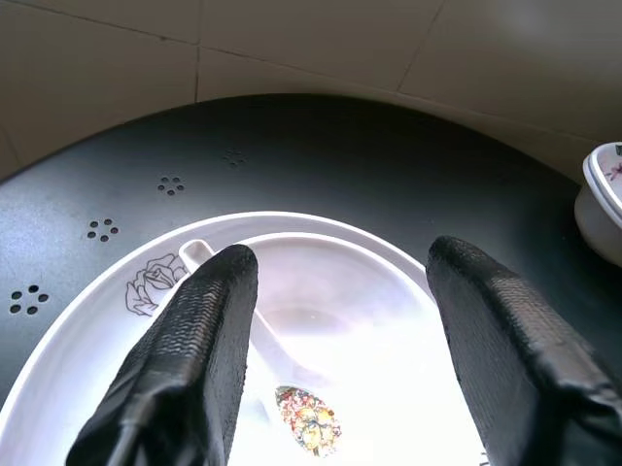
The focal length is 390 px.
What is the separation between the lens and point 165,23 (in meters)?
0.341

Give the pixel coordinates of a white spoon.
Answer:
[267, 339]

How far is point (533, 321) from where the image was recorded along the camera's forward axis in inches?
2.44

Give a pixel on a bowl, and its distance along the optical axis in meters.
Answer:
(370, 331), 0.197 meters

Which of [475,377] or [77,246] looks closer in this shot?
[475,377]

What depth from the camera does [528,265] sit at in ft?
0.995

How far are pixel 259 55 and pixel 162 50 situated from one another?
3.49 inches

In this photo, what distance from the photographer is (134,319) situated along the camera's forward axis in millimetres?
180

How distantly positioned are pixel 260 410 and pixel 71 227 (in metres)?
0.149

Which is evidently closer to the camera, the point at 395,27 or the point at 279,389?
the point at 279,389

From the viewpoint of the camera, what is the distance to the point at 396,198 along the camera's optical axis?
0.307 meters

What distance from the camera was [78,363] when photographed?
0.159 m

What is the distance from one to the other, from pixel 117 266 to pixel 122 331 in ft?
0.095

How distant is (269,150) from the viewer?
305 millimetres

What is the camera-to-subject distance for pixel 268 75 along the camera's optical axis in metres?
0.382

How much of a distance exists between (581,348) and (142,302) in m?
0.174

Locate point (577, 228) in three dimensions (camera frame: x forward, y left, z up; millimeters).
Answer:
(345, -236, -2)

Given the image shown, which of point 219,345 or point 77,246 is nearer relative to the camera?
point 219,345

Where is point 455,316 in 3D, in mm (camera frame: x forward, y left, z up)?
(86, -32, -20)
